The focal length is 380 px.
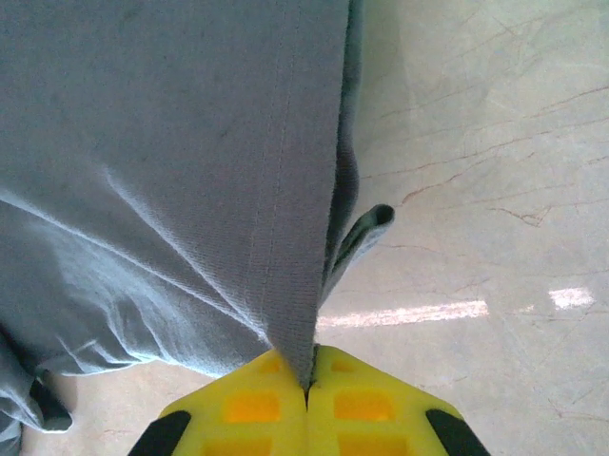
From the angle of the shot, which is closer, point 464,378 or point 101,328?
point 464,378

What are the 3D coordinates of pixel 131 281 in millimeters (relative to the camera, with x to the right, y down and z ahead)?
(-108, 34, 240)

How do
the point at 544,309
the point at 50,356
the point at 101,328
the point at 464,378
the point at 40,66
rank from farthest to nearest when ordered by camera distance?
the point at 50,356 → the point at 101,328 → the point at 40,66 → the point at 464,378 → the point at 544,309

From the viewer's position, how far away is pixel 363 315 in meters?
0.202

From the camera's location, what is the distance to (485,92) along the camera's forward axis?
0.153 m

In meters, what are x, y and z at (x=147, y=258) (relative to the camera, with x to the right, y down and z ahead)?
(-0.089, 0.017, 0.218)

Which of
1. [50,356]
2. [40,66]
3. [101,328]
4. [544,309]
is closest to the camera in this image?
[544,309]

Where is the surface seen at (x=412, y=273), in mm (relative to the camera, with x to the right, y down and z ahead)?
(56, 22, 186)

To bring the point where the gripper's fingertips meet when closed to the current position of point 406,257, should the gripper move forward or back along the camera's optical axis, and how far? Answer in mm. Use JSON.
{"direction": "forward", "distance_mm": 92}

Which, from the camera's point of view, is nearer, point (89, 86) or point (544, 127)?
point (544, 127)

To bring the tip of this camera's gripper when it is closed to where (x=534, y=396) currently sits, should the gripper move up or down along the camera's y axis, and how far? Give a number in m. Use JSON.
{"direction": "down", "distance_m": 0.048}

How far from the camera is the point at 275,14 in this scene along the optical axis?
16.7 cm

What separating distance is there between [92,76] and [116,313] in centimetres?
15.2

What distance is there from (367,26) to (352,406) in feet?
0.500

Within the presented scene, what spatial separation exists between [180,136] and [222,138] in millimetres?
28

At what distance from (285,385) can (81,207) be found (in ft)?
0.698

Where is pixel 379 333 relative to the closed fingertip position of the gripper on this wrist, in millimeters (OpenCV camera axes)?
(41, 22, 110)

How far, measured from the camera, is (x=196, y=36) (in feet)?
0.607

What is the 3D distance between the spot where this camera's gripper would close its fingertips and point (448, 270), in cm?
11.3

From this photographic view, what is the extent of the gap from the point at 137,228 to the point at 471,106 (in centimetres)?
18.8

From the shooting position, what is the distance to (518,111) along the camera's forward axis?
0.496ft

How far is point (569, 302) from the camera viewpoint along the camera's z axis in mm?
165

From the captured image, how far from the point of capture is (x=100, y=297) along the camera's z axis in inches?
10.18

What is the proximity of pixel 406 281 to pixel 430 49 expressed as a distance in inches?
4.21

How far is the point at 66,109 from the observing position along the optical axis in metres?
0.221

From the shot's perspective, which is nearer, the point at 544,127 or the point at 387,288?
the point at 544,127

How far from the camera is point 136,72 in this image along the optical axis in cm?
20.1
